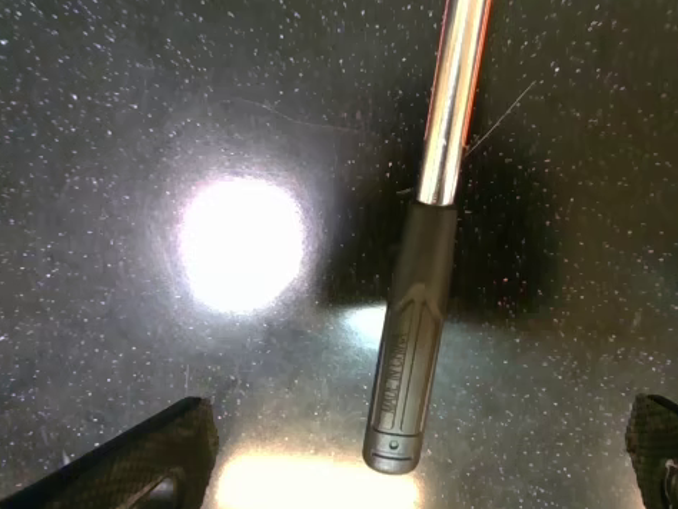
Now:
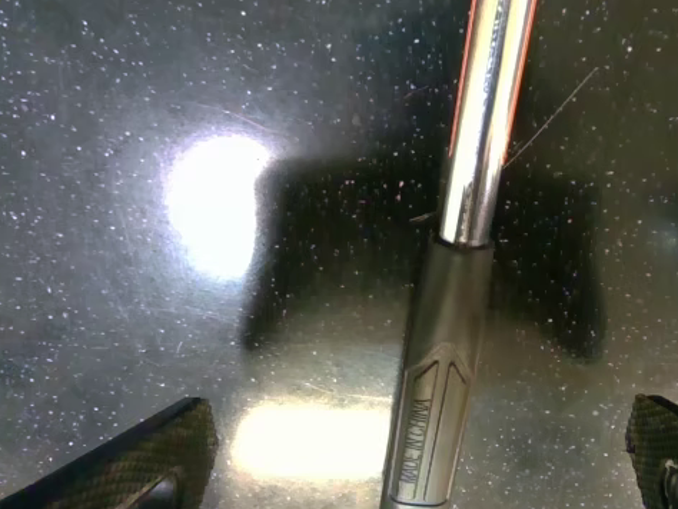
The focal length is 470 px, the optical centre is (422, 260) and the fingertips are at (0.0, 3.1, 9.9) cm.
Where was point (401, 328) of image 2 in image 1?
[385, 282]
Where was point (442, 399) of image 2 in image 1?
[417, 334]
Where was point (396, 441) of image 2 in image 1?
[379, 375]
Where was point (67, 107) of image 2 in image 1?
[147, 99]
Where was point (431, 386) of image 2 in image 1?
[408, 322]
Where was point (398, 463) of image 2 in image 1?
[380, 395]
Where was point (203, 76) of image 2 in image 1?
[249, 80]
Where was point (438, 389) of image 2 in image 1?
[414, 324]
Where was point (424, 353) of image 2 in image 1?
[402, 295]
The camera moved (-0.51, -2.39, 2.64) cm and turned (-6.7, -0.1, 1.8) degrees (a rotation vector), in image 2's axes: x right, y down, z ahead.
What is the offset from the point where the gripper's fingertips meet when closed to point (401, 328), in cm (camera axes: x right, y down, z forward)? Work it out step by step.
In image 1: (385, 282)
Lens distortion: small
Corrected for the turn = (385, 282) rotated by (6.7, 0.1, -1.8) degrees = (386, 228)
Shift in y = 228 − 328 = -100 px
Pixels from centre = 228 − 260 = -32 px
Depth = (focal length × move down − pixels from centre × move ahead) ÷ shift = (470 × (-2.39) − (-32) × 2.64) ÷ (-100) = (-1123.3 − (-84.48)) ÷ (-100) = -1038.82 ÷ (-100) = 10.4 cm
Right of the camera = (x − centre x) × depth ÷ focal length = (401 − 422) × 10.4 ÷ 470 = -0.5 cm
Down from the camera = (y − centre y) × depth ÷ focal length = (328 − 260) × 10.4 ÷ 470 = 1.5 cm
Offset = (right, down, depth) − fingertips = (-0.5, 1.5, 10.4) − (0.0, 3.1, 9.9) = (-0.5, -1.6, 0.5) cm
Would the fingertips close on that exact spot? maybe
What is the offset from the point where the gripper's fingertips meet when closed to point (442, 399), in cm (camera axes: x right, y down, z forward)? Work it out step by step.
In image 1: (417, 334)
Lens distortion: small
Corrected for the turn = (417, 334) rotated by (6.7, 0.1, -1.8) degrees = (419, 279)
Shift in y = 279 − 399 = -120 px
Pixels from centre = 279 − 260 = 19 px
Depth = (focal length × move down − pixels from centre × move ahead) ÷ shift = (470 × (-2.39) − 19 × 2.64) ÷ (-120) = (-1123.3 − 50.16) ÷ (-120) = -1173.46 ÷ (-120) = 9.8 cm
Right of the camera = (x − centre x) × depth ÷ focal length = (442 − 422) × 9.8 ÷ 470 = 0.4 cm
Down from the camera = (y − centre y) × depth ÷ focal length = (399 − 260) × 9.8 ÷ 470 = 2.9 cm
Offset = (right, down, depth) − fingertips = (0.4, 2.9, 9.8) − (0.0, 3.1, 9.9) = (0.4, -0.2, -0.1) cm
Would the fingertips close on that exact spot? yes
